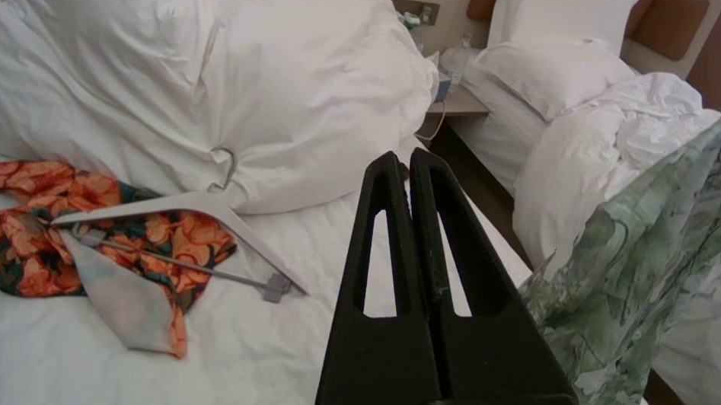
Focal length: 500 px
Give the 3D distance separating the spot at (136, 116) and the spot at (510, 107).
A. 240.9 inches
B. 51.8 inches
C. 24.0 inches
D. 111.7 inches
B. 51.8 inches
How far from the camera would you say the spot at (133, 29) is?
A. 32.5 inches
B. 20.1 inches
A. 32.5 inches
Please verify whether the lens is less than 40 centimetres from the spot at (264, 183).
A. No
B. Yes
A. No
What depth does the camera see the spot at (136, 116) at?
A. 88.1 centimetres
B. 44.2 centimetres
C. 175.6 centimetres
A. 88.1 centimetres
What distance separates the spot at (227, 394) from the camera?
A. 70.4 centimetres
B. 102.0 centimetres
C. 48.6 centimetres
A. 70.4 centimetres
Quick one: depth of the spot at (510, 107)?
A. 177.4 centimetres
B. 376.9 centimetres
A. 177.4 centimetres
